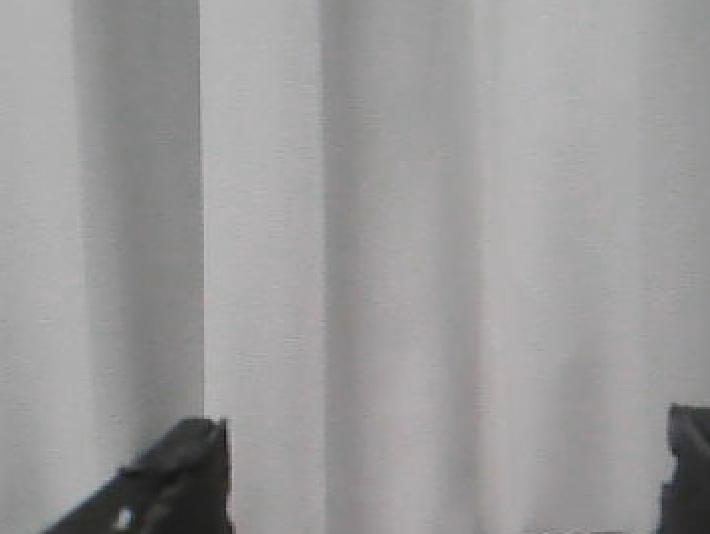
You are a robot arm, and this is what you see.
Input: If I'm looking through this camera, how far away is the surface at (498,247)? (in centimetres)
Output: 59.5 centimetres
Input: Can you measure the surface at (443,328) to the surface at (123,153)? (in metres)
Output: 0.217 metres
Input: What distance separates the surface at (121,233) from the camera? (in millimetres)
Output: 591 millimetres
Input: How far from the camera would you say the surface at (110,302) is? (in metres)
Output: 0.595 metres
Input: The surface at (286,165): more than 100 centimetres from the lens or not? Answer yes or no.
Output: No
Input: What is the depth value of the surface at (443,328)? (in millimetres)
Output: 606 millimetres
